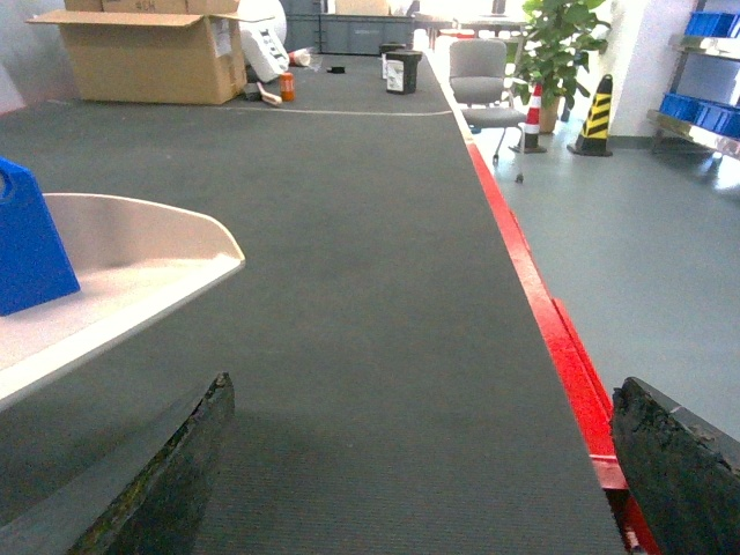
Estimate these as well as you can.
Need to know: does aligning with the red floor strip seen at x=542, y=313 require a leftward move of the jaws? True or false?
False
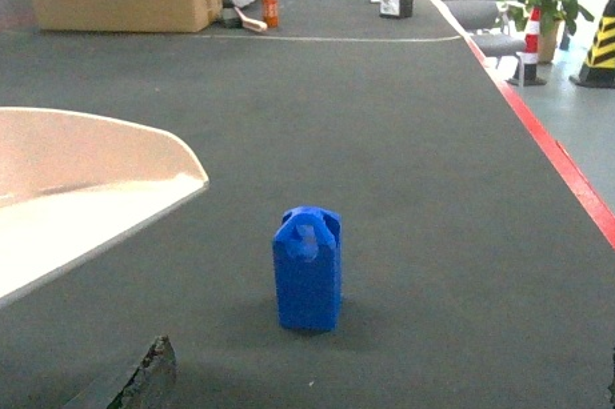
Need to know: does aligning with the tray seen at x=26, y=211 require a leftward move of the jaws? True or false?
True
